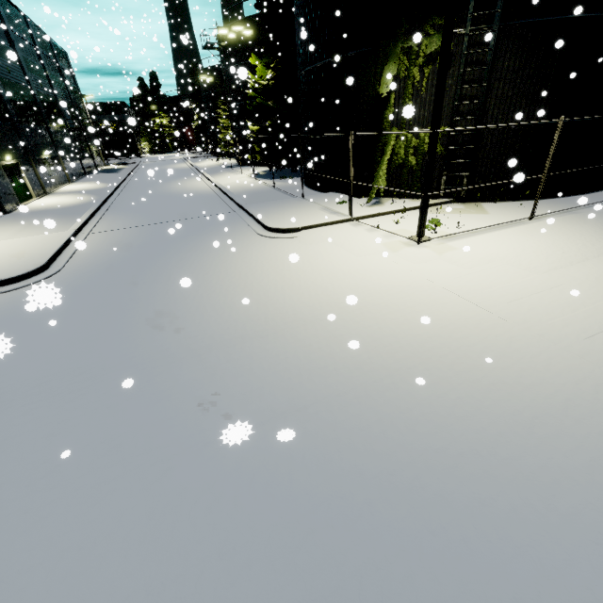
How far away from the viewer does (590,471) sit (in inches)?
130

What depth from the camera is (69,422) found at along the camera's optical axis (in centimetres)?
435

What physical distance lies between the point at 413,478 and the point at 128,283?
8.36 m

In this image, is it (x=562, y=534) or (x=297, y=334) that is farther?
(x=297, y=334)

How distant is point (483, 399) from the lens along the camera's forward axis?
167 inches

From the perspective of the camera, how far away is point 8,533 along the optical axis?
3.13 m

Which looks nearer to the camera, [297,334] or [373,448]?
[373,448]

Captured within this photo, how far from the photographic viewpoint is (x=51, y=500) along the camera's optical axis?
3400mm

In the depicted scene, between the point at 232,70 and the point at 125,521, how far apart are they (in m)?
8.87

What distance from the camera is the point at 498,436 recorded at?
3.72 metres

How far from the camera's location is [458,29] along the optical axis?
10891 mm

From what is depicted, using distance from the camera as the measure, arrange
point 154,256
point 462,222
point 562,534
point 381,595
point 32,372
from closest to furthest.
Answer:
point 381,595
point 562,534
point 32,372
point 154,256
point 462,222

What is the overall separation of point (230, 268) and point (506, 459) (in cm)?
756

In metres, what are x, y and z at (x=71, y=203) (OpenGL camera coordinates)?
(-16.38, 7.00, -21.44)

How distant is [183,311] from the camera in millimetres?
6918

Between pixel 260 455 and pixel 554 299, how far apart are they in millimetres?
6707

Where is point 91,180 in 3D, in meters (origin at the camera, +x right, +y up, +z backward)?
(-22.58, 13.04, -32.47)

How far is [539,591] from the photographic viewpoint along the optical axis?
2.50 m

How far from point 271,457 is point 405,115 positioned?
4783mm

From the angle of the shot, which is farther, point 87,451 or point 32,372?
point 32,372

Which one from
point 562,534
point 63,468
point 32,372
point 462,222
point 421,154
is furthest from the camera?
point 421,154

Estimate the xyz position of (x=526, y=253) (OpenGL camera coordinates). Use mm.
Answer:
(6137, 1299, -8234)

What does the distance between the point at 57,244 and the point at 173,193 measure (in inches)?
468
